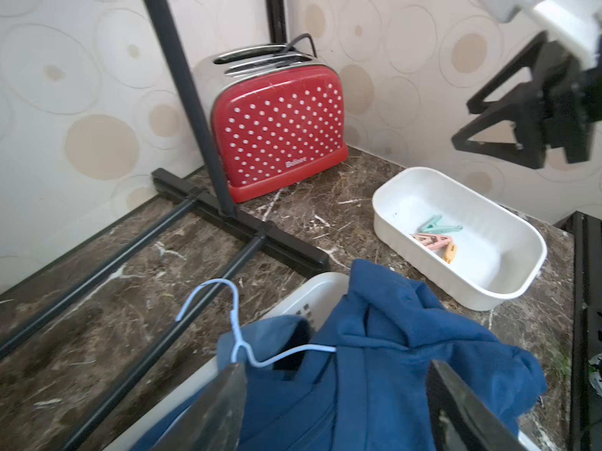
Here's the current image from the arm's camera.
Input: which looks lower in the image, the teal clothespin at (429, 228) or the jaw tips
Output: In the image, the jaw tips appear lower than the teal clothespin at (429, 228).
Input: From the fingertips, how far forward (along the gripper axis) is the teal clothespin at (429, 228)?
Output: Approx. 35.0 centimetres.
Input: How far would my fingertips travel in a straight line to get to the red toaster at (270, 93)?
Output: Estimated at 40.9 centimetres.
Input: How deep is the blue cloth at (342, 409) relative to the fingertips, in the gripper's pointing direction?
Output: The blue cloth at (342, 409): 4.8 centimetres.
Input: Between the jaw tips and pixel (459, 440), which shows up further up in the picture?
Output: The jaw tips are further up in the picture.
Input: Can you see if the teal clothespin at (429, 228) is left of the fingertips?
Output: no
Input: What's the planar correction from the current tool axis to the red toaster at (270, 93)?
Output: Aligning the claw with the red toaster at (270, 93) in the gripper frame takes 10.1 centimetres left and 8.4 centimetres up.
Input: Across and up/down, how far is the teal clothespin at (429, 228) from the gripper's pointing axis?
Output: It's 16.7 centimetres right and 11.7 centimetres down in the gripper's frame.
